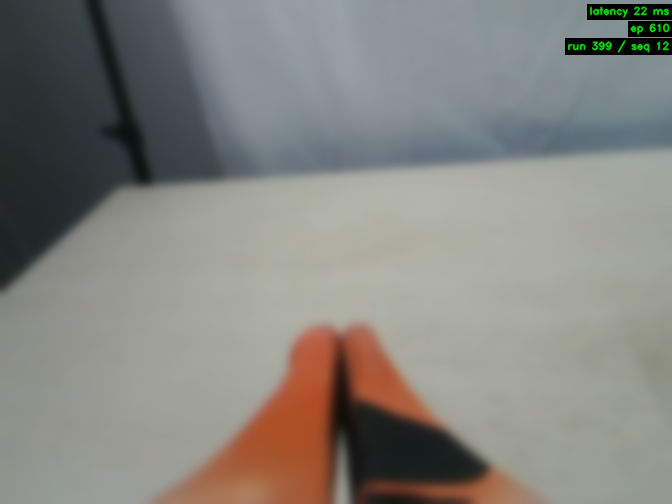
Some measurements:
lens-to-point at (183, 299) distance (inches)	19
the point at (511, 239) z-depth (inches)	20
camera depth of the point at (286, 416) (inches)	3
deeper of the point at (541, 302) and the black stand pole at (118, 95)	black stand pole at (118, 95)
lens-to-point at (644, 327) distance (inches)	15
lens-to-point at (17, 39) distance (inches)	32
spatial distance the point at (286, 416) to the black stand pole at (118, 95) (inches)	29
